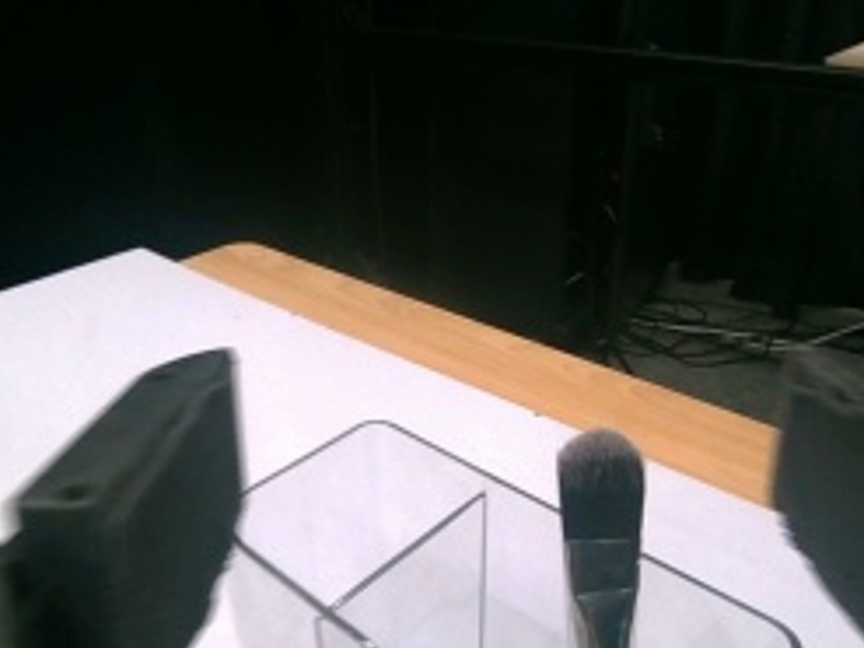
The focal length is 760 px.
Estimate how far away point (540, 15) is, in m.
1.478
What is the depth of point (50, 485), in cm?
6.5
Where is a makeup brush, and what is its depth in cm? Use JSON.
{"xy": [599, 611], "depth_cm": 17.1}
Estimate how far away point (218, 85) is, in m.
1.217
